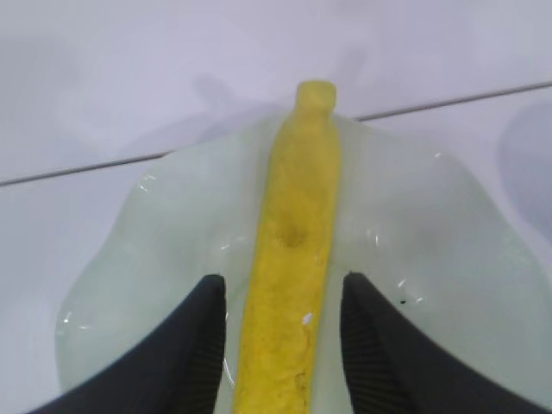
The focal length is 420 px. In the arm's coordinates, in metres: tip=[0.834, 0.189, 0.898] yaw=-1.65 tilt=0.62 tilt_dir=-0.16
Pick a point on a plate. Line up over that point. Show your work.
Plate: at (420, 228)
Spot straight below the gripper: (273, 303)
Gap right in the image ≈ 0.077 m
Gap up in the image ≈ 0.038 m
Image right, in the arm's axes = (cos(yaw), sin(yaw)) = (cos(-1.65), sin(-1.65)) = (-0.079, -0.997)
Image up, in the arm's axes = (-sin(yaw), cos(yaw)) = (0.997, -0.079)
Move = gap right × image right + gap up × image up = 0.077 × (-0.079, -0.997) + 0.038 × (0.997, -0.079) = (0.032, -0.080) m
Target = tip + move = (0.834, 0.189) + (0.032, -0.080) = (0.866, 0.109) m
Distance to move = √(0.032² + (-0.080)²) = 0.086 m
Already lined up (within 0.02 m)? 0.086 ≥ 0.02, so no
